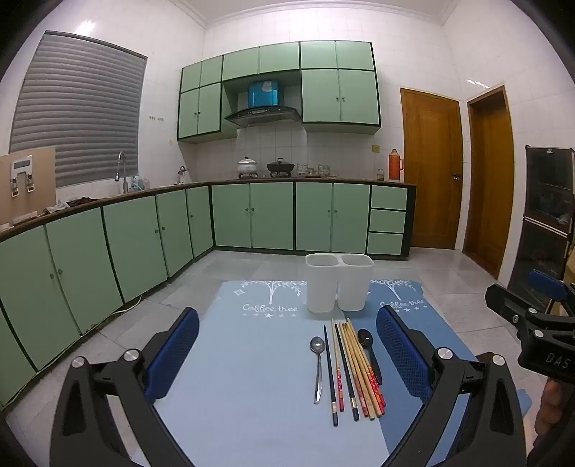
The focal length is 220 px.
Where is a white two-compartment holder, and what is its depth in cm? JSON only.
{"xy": [338, 281], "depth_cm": 47.4}
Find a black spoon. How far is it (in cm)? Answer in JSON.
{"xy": [369, 350], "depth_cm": 35.7}
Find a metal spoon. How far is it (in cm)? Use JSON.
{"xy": [317, 363], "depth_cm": 33.9}
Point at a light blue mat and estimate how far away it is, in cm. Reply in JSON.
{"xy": [229, 377], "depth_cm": 30.9}
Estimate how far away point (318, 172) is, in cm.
209.9
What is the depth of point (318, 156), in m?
2.415
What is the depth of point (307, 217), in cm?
213.2
